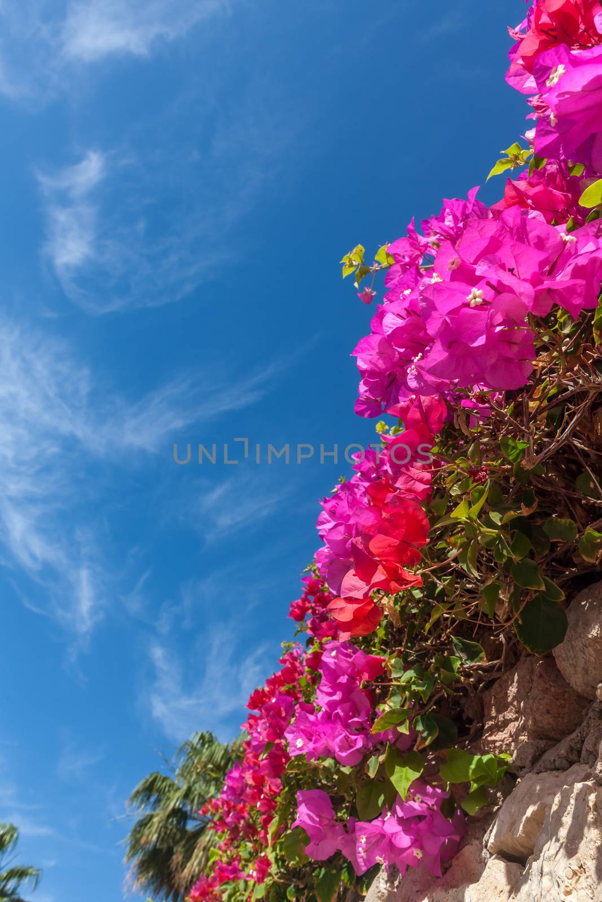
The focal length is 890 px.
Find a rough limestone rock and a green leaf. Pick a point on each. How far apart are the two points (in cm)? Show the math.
Rough limestone rock: pixel (530, 708), depth ≈ 117.8 cm
Green leaf: pixel (541, 625), depth ≈ 102.5 cm
Offset across the image ≈ 14.3 cm
Depth offset = 117.8 - 102.5 = 15.3 cm
Total distance = √(offset across the image² + depth offset²) = √(14.3² + 15.3²) = 20.9 cm
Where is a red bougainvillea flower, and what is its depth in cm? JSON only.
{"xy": [355, 616], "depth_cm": 104.8}
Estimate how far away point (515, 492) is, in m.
1.061
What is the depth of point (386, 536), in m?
1.041
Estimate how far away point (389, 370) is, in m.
1.174
